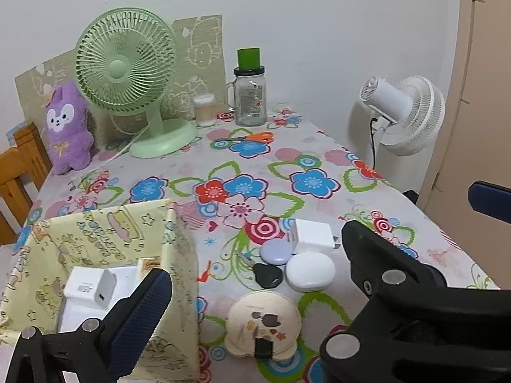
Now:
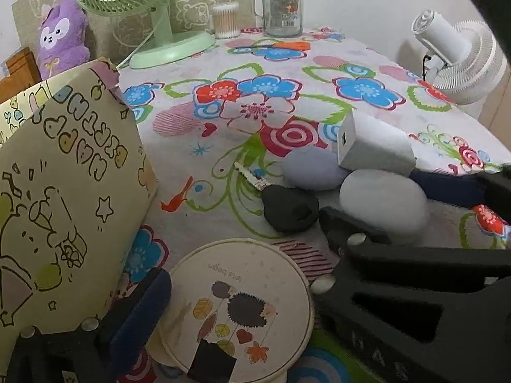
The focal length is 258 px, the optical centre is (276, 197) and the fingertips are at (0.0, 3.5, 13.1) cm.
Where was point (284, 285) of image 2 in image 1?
[283, 307]
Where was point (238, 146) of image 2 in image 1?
[233, 238]
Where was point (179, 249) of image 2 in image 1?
[213, 301]
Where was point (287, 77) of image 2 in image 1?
[257, 177]
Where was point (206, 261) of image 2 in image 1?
[244, 304]
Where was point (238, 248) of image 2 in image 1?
[257, 295]
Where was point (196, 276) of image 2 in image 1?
[242, 311]
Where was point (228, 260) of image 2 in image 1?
[254, 301]
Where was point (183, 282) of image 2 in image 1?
[236, 316]
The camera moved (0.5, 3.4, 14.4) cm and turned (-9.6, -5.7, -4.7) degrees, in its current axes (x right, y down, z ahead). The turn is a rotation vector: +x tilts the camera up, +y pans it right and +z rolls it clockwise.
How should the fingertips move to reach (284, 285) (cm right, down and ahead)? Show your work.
Same point in image 1: (283, 307)
Lens distortion: too large to triangulate
Estimated depth ≈ 11.1 cm
Right of the camera = (x - centre x) × depth / focal length = (284 - 276) × 11.1 / 258 = 0.3 cm
Down from the camera = (y - centre y) × depth / focal length = (285 - 197) × 11.1 / 258 = 3.8 cm
From the fingertips = (right, down, depth) - fingertips = (0.3, 3.8, 11.1) - (0.0, 3.5, 13.1) = (0.3, 0.3, -2.0) cm
Between the fingers? yes
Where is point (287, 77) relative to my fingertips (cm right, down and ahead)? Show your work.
Same point in image 1: (257, 177)
Lens distortion: too large to triangulate
Estimated depth ≈ 28.0 cm
Right of the camera ≈ 1.3 cm
Down from the camera ≈ -14.0 cm
From the fingertips = (right, down, depth) - fingertips = (1.3, -14.0, 28.0) - (0.0, 3.5, 13.1) = (1.3, -17.5, 14.9) cm
Between the fingers? no
